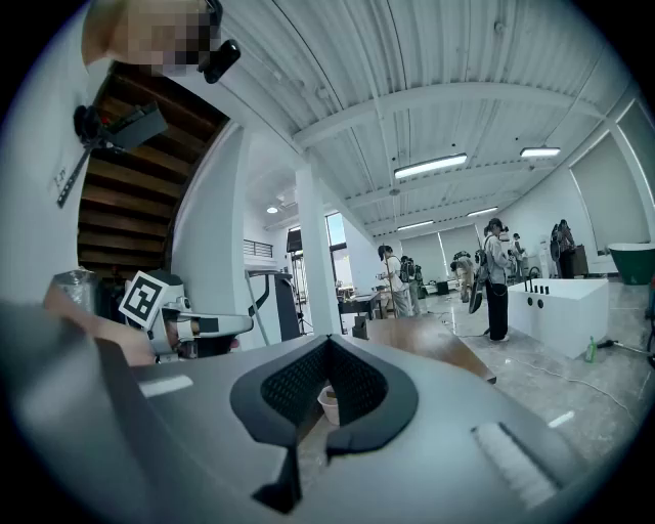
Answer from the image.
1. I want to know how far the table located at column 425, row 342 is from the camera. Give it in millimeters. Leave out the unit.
696
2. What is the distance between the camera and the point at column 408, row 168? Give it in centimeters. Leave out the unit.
184.6
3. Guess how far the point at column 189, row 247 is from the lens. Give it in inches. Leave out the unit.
50.7
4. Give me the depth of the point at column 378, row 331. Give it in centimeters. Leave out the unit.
104.8
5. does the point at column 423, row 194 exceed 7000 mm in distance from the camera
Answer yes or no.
no
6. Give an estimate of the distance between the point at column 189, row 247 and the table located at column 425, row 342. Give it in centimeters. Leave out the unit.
214.1
